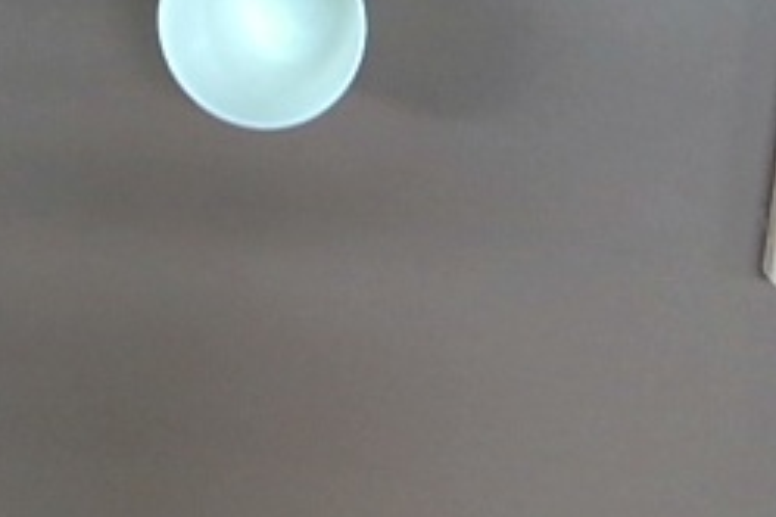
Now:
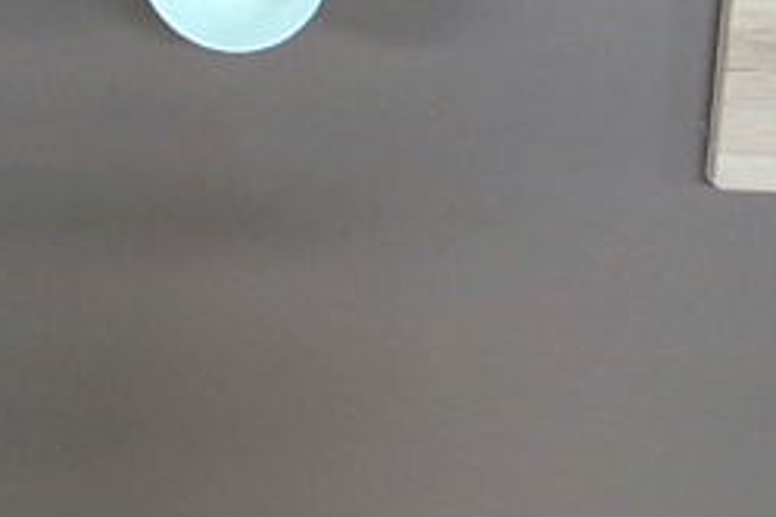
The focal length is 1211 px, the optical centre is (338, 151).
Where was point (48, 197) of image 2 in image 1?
[61, 258]
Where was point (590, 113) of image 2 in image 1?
[640, 198]
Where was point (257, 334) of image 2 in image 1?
[275, 412]
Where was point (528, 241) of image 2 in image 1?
[567, 329]
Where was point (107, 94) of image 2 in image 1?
[127, 154]
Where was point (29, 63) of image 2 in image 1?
[47, 118]
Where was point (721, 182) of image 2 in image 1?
out of view
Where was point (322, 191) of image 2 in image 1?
[350, 266]
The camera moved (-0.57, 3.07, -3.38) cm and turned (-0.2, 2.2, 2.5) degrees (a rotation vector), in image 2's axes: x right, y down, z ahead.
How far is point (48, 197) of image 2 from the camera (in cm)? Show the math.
In image 1: (61, 258)
Lens distortion: small
Without the rotation = (61, 258) rotated by (0.2, -2.2, -2.5) degrees = (17, 268)
Disparity in y = 268 − 197 = 71 px
Pixels from centre = 268 − 151 = 117 px
Depth = (focal length × move down − pixels from centre × move ahead) / disparity = (1211 × 3.07 − 117 × (-3.38)) / 71 = (3717.77 − (-395.46)) / 71 = 4113.23 / 71 = 57.9 cm
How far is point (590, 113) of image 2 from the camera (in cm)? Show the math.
In image 1: (640, 198)
Lens distortion: small
Without the rotation = (640, 198) rotated by (0.2, -2.2, -2.5) degrees = (593, 181)
Disparity in y = 181 − 113 = 68 px
Pixels from centre = 181 − 151 = 30 px
Depth = (focal length × move down − pixels from centre × move ahead) / disparity = (1211 × 3.07 − 30 × (-3.38)) / 68 = (3717.77 − (-101.4)) / 68 = 3819.17 / 68 = 56.2 cm
